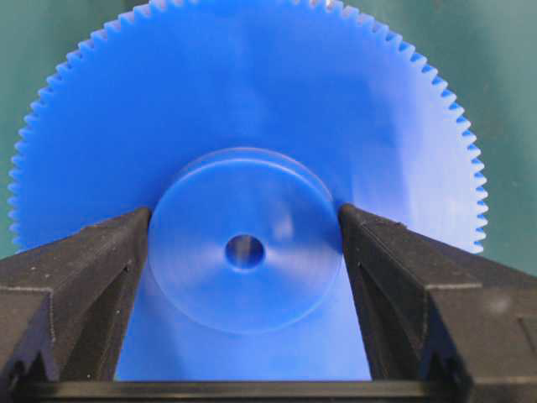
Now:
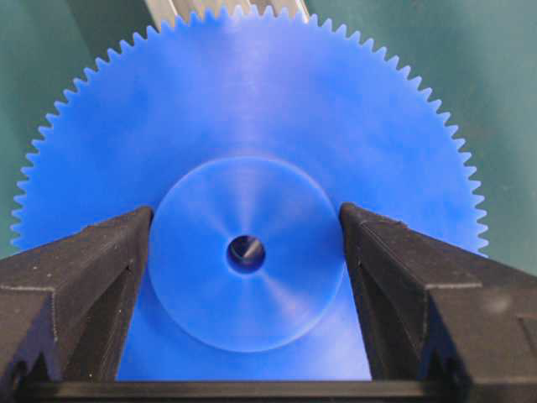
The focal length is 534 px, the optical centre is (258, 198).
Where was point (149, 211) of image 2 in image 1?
moved
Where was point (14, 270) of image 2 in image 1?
on the gripper
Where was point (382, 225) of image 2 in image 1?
on the gripper
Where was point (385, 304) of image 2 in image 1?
on the gripper
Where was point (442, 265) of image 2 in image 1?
on the gripper
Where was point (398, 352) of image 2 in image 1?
on the gripper
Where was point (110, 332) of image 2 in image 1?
on the gripper
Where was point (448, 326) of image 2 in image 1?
on the gripper
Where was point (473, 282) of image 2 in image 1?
on the gripper
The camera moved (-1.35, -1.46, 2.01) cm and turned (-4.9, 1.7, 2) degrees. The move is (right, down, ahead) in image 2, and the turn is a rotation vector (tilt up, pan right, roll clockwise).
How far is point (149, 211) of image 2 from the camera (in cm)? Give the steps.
In image 1: it moved, so can't triangulate
Depth by eye ≈ 16.2 cm
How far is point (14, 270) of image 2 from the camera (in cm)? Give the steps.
In image 1: it moves with the camera, so can't triangulate
Depth by eye ≈ 10.7 cm
